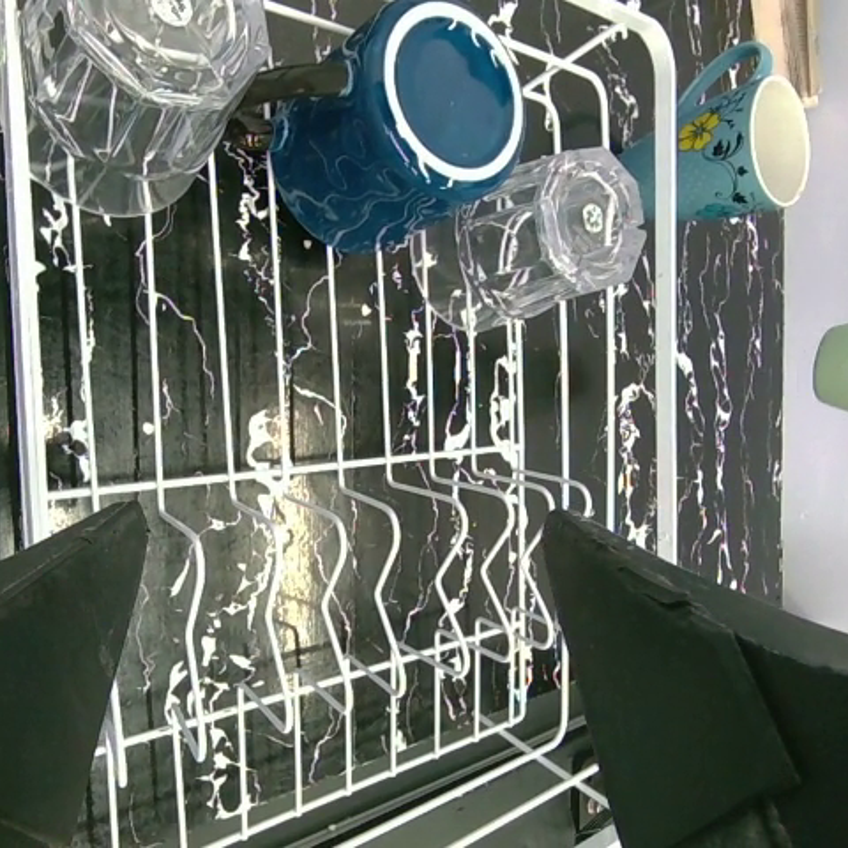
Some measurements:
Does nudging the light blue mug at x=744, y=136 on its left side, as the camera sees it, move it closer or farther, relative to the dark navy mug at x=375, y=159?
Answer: Farther.
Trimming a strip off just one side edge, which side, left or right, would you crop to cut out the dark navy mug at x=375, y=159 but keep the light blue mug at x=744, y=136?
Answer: Left.
